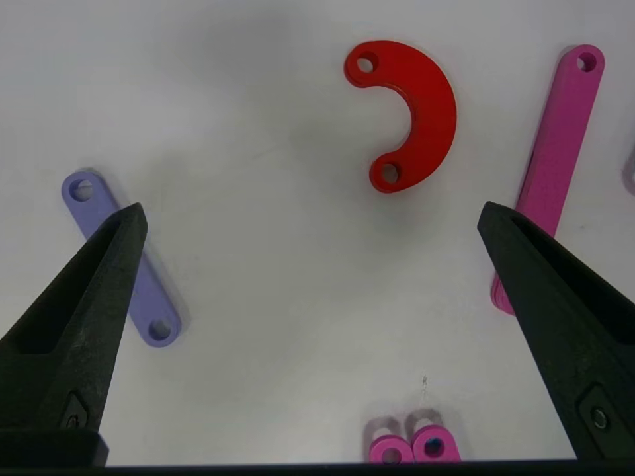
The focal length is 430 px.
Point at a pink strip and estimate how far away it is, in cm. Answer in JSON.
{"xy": [553, 165], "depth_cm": 19.4}
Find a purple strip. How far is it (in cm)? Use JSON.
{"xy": [153, 296], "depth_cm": 19.2}
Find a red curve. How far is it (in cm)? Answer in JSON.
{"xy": [435, 115], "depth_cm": 19.6}
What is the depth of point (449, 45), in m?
0.20
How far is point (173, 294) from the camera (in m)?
0.20
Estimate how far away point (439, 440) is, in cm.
19.5
